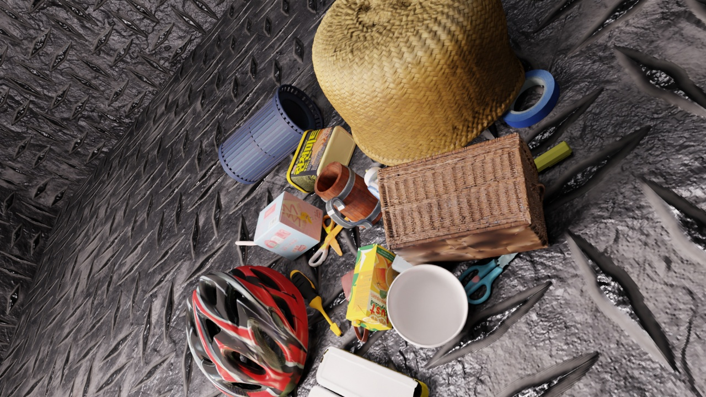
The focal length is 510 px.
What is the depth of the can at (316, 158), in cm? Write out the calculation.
Edges: (336, 125), (308, 193)
True size across the view: about 15.2 cm
Apparent size = sqrt((336 - 308)^2 + (193 - 125)^2) = 74 px
Depth = focal length * true size / apparent size = 510 * 15.2 / 74 = 104.8 cm
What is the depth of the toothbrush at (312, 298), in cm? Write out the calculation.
Edges: (293, 270), (340, 336)
True size across the view: about 14.2 cm
Apparent size = sqrt((340 - 293)^2 + (336 - 270)^2) = 81 px
Depth = focal length * true size / apparent size = 510 * 14.2 / 81 = 89.4 cm
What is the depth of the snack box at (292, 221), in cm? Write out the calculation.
Edges: (260, 212), (319, 242)
True size across the view: about 12.9 cm
Apparent size = sqrt((319 - 260)^2 + (242 - 212)^2) = 66 px
Depth = focal length * true size / apparent size = 510 * 12.9 / 66 = 99.7 cm
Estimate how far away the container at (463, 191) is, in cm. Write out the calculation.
Edges: (382, 216), (543, 187)
True size across the view: about 20.9 cm
Apparent size = sqrt((543 - 382)^2 + (216 - 187)^2) = 164 px
Depth = focal length * true size / apparent size = 510 * 20.9 / 164 = 65.0 cm
